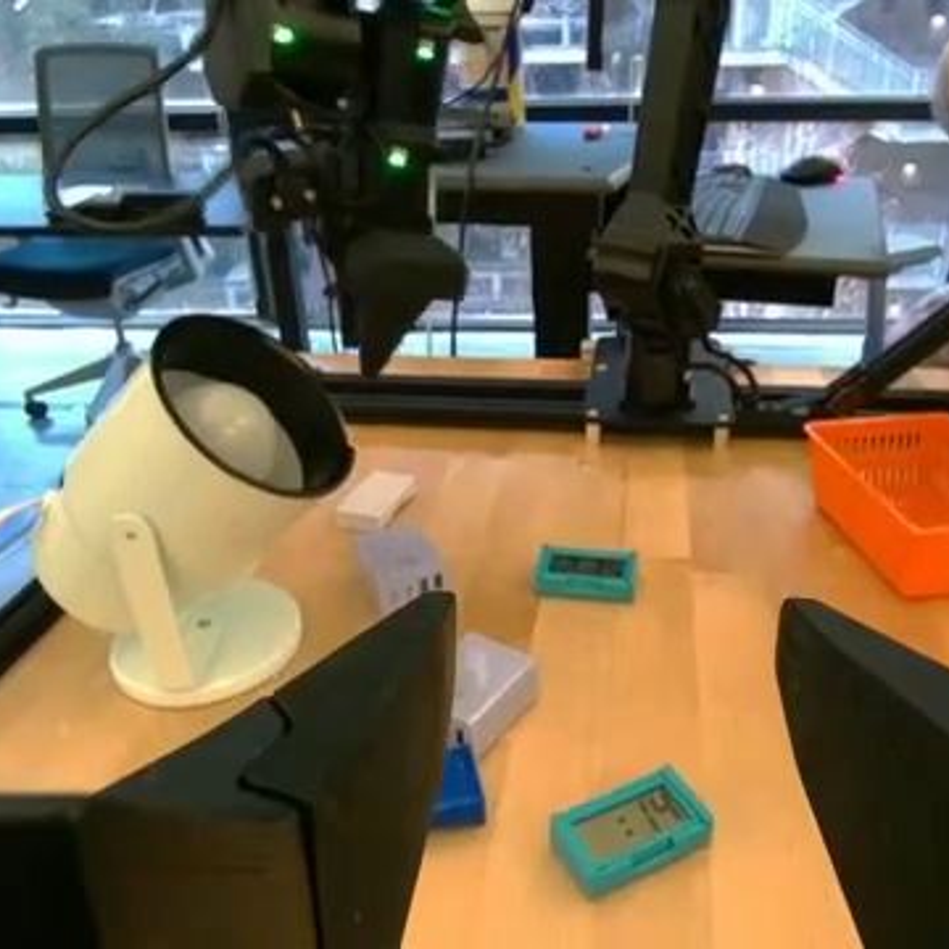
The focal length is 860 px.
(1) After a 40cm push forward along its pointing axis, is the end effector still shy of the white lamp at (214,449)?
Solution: Nope
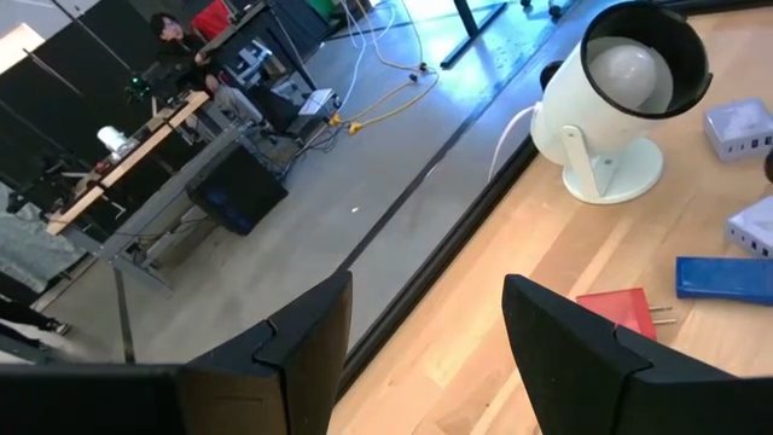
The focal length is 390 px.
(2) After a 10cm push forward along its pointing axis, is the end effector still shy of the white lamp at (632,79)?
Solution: Yep
